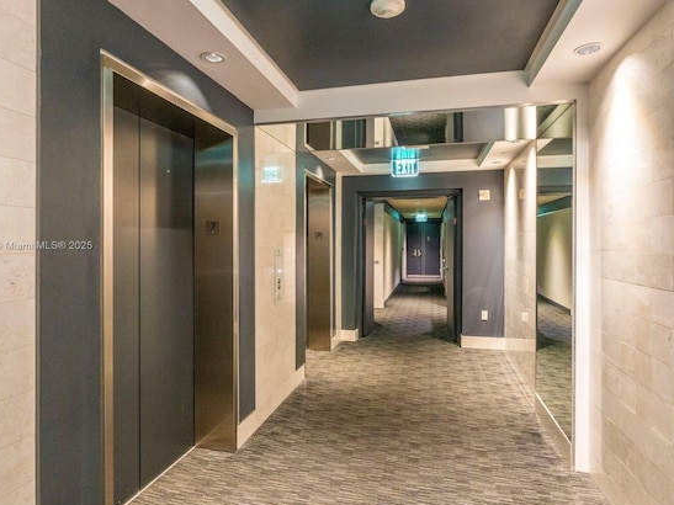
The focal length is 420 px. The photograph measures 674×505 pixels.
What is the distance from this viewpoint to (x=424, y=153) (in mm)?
5657

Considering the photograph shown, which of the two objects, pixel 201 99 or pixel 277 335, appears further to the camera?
pixel 277 335

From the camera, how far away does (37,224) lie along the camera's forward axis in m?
1.52

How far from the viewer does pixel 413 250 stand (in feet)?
64.2

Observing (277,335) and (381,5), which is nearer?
(381,5)

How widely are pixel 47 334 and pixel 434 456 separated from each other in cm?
261

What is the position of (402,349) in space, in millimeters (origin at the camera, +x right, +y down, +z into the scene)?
(956, 1420, 6190)

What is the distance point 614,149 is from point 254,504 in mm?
2930

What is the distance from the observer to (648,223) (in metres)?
2.05

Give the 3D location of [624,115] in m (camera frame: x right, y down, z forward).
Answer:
(1.55, -0.74, 2.29)

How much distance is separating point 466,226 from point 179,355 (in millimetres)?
4646

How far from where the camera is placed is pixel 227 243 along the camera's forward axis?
3.06 m

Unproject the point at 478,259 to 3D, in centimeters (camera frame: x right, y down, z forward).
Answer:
(211, 10, 629)

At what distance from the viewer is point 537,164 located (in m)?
3.84

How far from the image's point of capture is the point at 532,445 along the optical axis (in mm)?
3248

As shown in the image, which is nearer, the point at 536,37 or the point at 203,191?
the point at 536,37

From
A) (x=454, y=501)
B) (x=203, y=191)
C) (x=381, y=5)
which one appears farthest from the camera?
(x=203, y=191)

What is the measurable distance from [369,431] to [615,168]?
257 centimetres

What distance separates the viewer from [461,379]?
4.84m

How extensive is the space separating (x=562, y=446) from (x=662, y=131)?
7.46 feet

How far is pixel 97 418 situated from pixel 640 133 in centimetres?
291

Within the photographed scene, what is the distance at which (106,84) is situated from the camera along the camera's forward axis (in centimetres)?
184

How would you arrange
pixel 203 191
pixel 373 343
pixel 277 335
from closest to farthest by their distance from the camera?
pixel 203 191 < pixel 277 335 < pixel 373 343
